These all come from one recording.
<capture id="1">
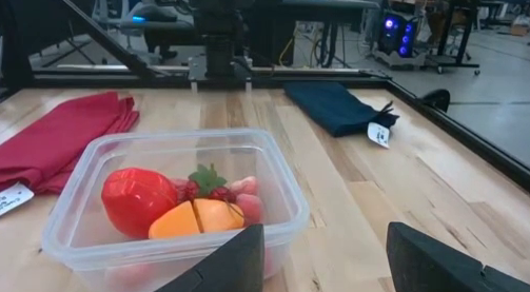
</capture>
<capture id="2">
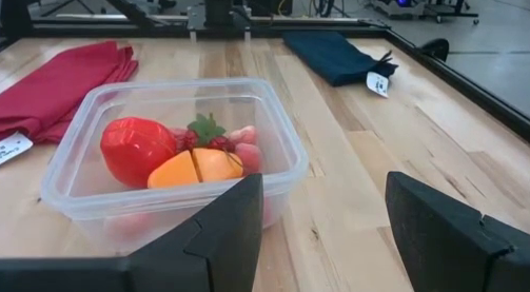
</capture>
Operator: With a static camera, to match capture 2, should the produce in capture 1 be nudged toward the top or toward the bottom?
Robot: Toward the top.
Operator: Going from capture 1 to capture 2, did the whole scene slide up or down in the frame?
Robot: Up.
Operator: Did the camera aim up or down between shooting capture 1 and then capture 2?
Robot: Down.
